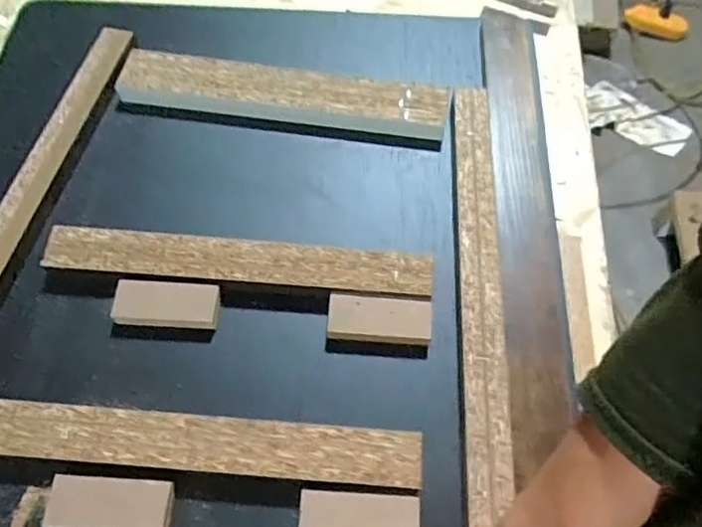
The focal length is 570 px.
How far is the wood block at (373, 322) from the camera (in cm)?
44.7
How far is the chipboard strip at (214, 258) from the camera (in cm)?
46.7
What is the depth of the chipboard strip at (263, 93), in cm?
54.9
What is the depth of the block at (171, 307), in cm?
45.2
